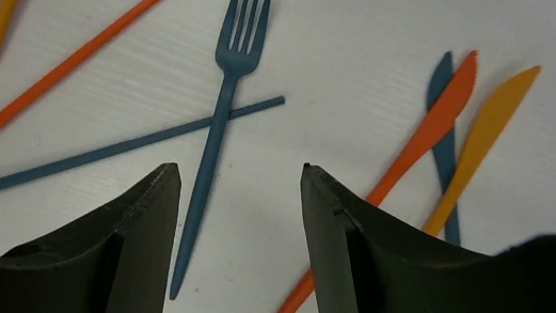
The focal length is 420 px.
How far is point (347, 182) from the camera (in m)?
0.222
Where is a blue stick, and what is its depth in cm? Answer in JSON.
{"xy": [86, 158], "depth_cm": 22.7}
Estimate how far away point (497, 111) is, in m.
0.207
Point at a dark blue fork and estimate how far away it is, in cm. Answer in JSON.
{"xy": [240, 42], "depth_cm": 21.5}
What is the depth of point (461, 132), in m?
0.214
